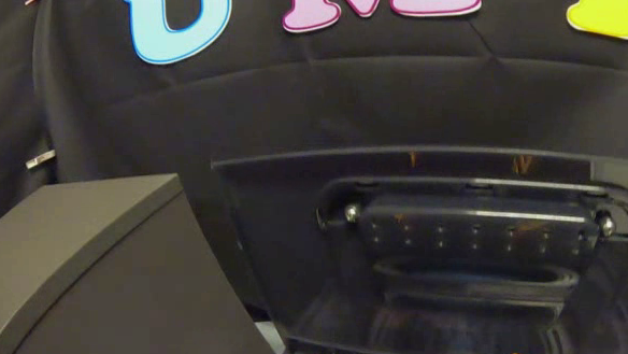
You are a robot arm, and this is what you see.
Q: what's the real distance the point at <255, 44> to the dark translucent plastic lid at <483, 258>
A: Looks like 661 mm.
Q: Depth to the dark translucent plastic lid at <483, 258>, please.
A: About 191 mm.
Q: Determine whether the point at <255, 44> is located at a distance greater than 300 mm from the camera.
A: yes
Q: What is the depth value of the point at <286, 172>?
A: The camera is 228 mm from the point at <286, 172>.
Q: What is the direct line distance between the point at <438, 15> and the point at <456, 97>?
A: roughly 185 mm
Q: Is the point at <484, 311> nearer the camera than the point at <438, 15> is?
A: yes
